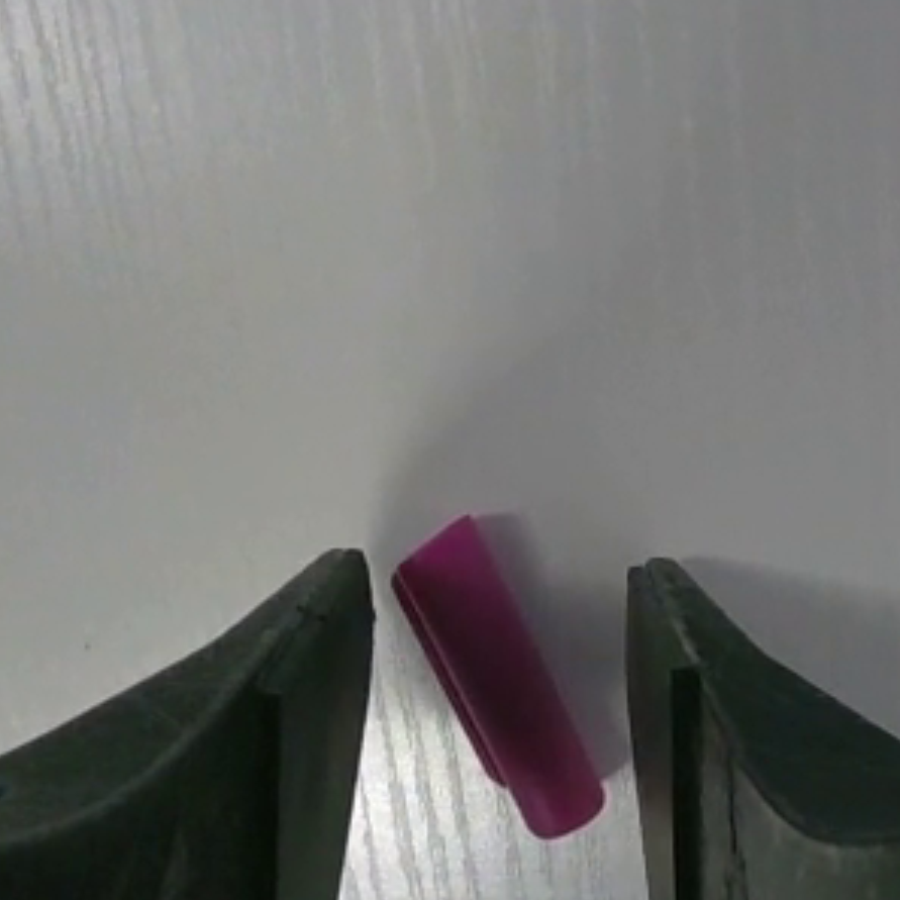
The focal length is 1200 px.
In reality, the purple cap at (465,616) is 1.2 cm wide.
